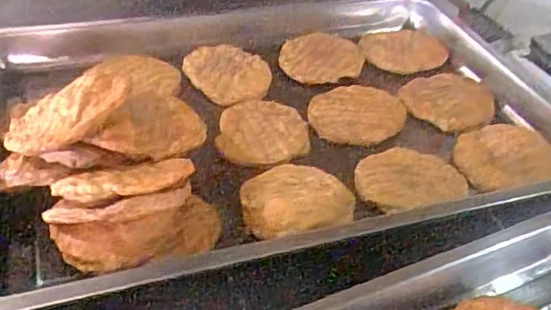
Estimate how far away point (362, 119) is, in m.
0.635
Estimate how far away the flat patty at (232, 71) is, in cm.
67.9
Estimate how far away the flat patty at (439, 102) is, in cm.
68.3
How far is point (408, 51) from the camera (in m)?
0.760
